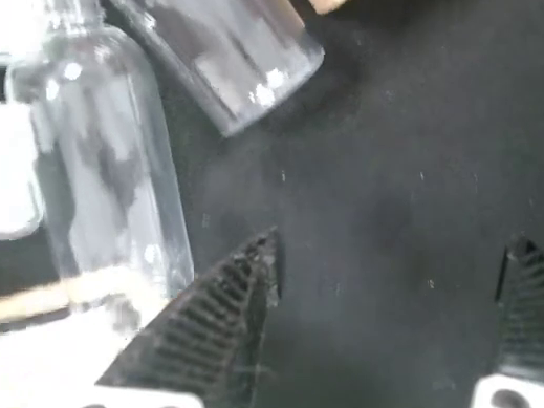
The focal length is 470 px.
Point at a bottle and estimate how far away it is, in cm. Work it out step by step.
Position in the image: (114, 224)
Edge pixels: (36, 164), (166, 127)
Span in the image = √((166 − 36)² + (164 − 127)²) = 135 px
Physical span ≈ 4.5 cm
Depth = focal length × physical span ÷ span in the image = 470 × 4.5 ÷ 135 = 15.7 cm
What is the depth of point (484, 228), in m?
0.199
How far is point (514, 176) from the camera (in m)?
0.193
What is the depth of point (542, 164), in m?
0.193
